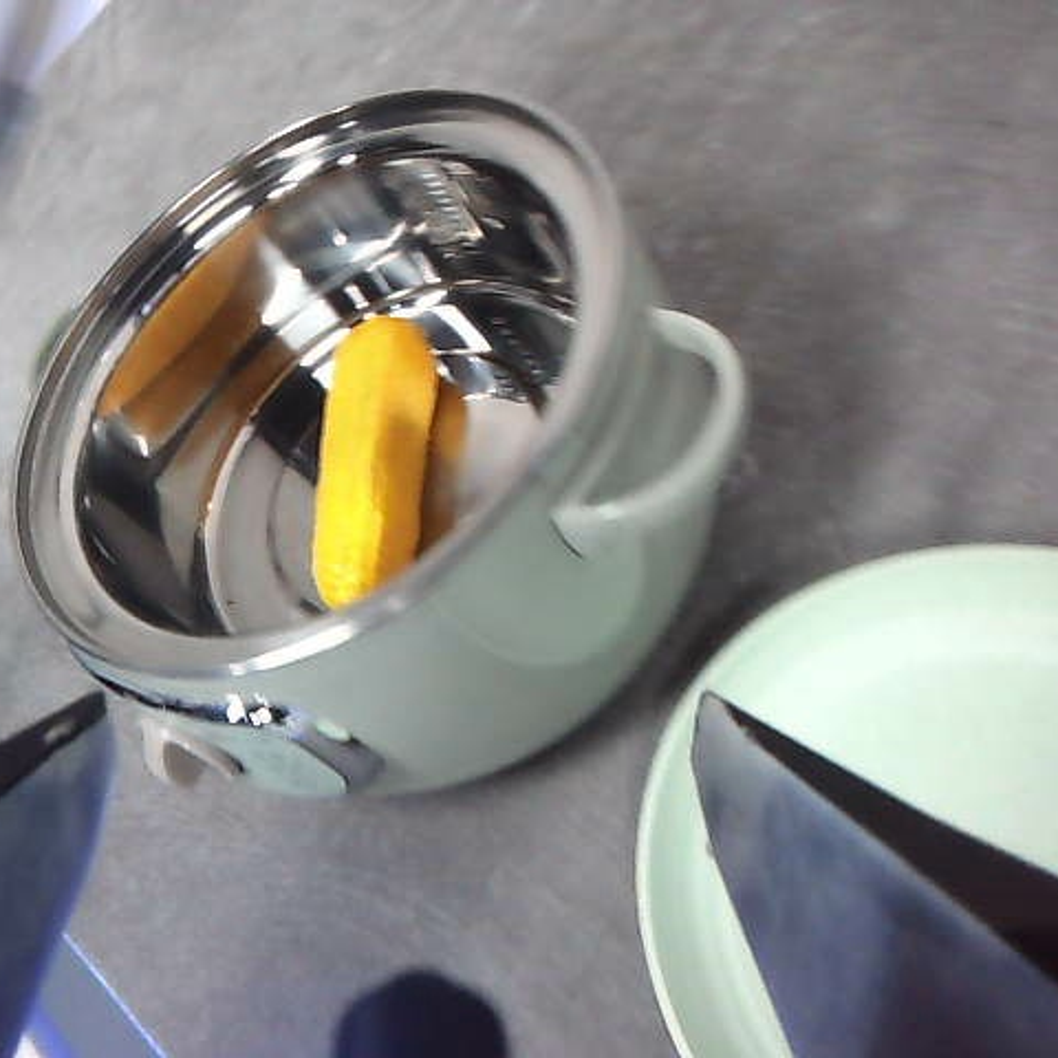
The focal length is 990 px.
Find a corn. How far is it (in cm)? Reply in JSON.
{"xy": [371, 461], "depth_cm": 36.9}
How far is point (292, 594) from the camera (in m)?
0.41
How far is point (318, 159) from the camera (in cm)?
38.4
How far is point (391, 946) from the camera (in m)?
0.37
